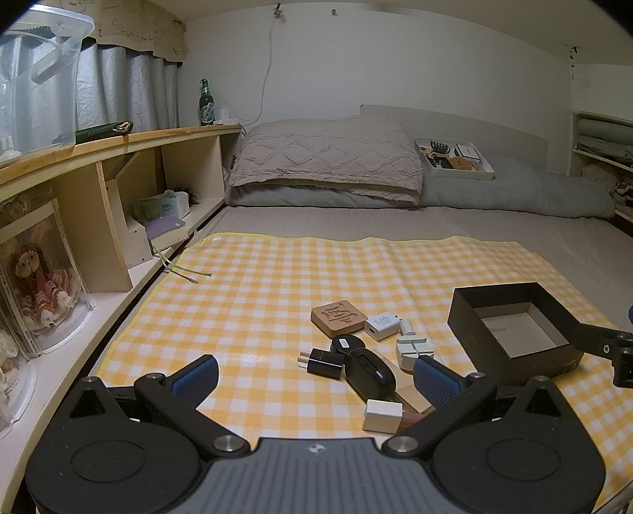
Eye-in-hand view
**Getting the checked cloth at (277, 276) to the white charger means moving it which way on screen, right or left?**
right

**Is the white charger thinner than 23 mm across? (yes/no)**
No.

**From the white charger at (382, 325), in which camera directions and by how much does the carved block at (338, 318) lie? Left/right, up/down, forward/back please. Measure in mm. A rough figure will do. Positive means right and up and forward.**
(-66, 10, 18)

